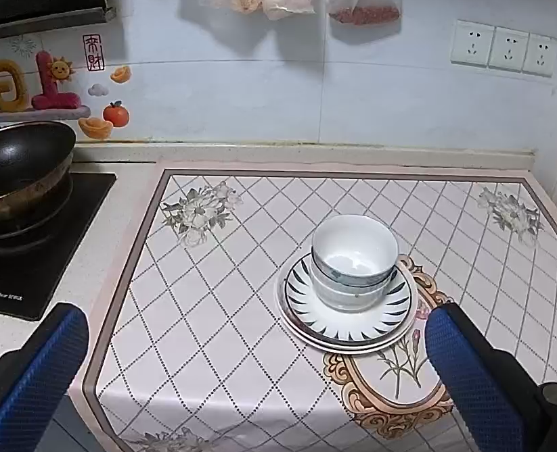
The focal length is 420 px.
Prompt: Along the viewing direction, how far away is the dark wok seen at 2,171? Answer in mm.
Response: 707

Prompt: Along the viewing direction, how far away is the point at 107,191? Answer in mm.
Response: 795

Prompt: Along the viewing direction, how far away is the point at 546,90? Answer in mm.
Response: 758

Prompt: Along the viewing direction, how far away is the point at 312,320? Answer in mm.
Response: 544

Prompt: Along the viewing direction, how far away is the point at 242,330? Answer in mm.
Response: 561

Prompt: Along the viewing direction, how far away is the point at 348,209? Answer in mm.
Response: 770

